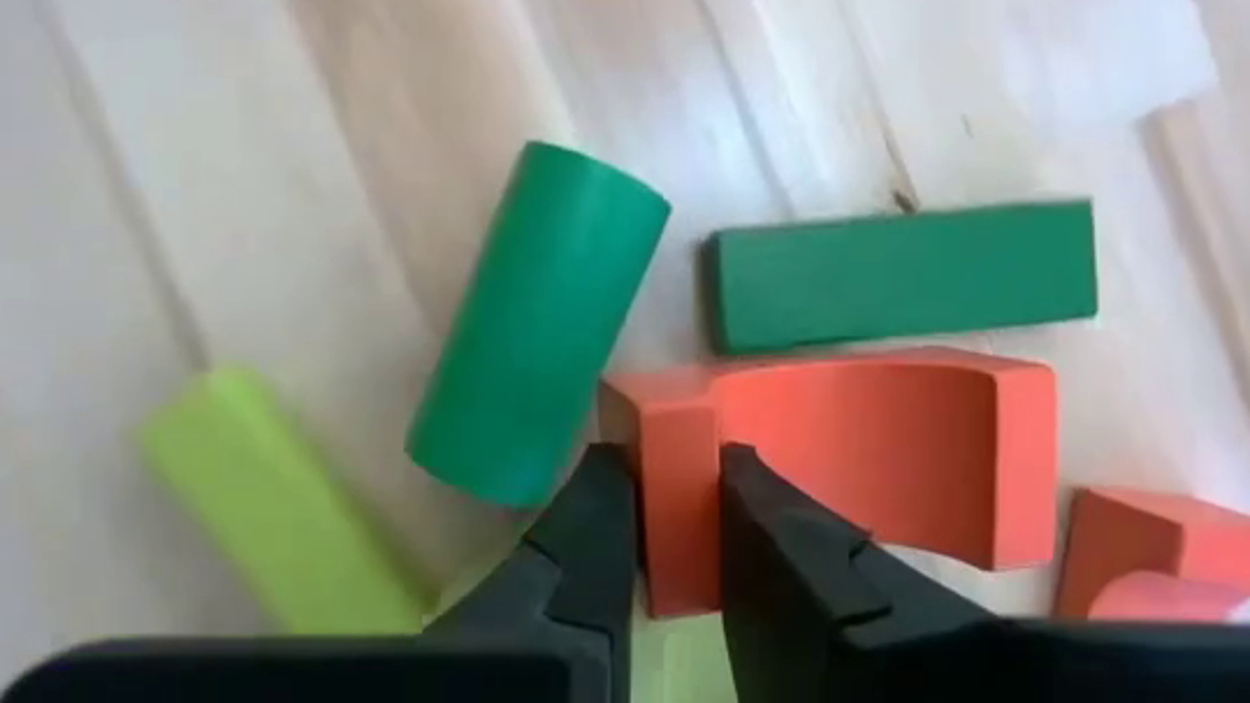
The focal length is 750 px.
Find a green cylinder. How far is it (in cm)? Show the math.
Position in the image: (580, 216)
Endpoints: (471, 491), (602, 163)
Apparent size = √((602 − 471)² + (491 − 163)²) = 353 px
Real size ≈ 6.0 cm
Distance from the camera = focal length × real size ÷ apparent size = 750 × 6.0 ÷ 353 = 12.7 cm
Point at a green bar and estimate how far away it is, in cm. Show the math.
Position in the image: (951, 272)
Endpoints: (709, 295), (1092, 257)
Apparent size = √((1092 − 709)² + (295 − 257)²) = 385 px
Real size ≈ 7.4 cm
Distance from the camera = focal length × real size ÷ apparent size = 750 × 7.4 ÷ 385 = 14.4 cm
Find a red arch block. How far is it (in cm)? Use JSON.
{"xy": [910, 435], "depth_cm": 12.0}
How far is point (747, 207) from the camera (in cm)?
15.5
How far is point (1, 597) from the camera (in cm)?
15.5
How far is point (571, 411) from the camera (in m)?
0.130
